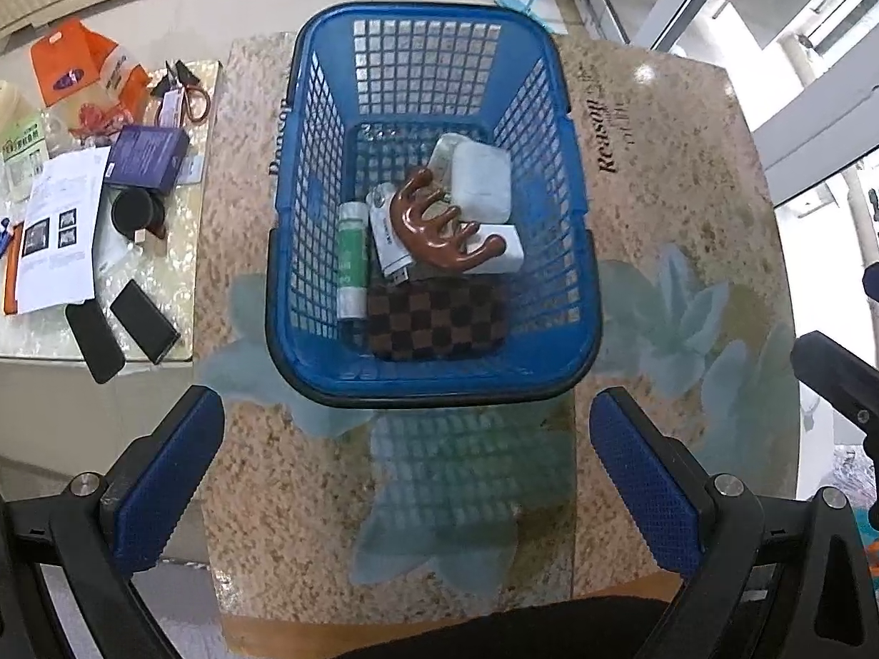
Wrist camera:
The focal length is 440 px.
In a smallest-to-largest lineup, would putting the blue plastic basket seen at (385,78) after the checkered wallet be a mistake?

No

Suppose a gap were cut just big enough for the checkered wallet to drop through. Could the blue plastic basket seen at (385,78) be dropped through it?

No

